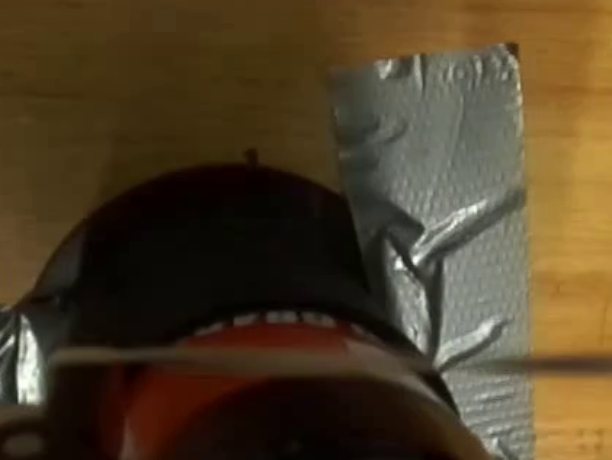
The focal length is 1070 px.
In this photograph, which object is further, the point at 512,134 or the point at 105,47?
the point at 512,134

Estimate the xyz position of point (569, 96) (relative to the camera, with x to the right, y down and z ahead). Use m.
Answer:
(0.065, -0.033, 0.272)

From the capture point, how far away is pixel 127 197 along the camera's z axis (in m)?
0.26

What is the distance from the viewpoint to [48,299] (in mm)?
254

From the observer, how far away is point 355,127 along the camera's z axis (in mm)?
262

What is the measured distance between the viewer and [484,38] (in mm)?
264

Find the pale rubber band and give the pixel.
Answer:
(577,366)

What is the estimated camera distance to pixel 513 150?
27.3cm

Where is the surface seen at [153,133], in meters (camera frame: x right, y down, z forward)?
(-0.037, -0.023, 0.254)

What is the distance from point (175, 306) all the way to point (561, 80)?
0.12 meters

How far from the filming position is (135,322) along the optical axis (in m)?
0.21

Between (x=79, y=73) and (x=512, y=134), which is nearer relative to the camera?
(x=79, y=73)

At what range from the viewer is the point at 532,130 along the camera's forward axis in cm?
27.3

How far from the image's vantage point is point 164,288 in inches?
8.49

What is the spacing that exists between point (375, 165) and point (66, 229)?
7.8 cm

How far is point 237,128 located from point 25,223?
0.06 meters

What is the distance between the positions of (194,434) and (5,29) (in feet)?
0.39
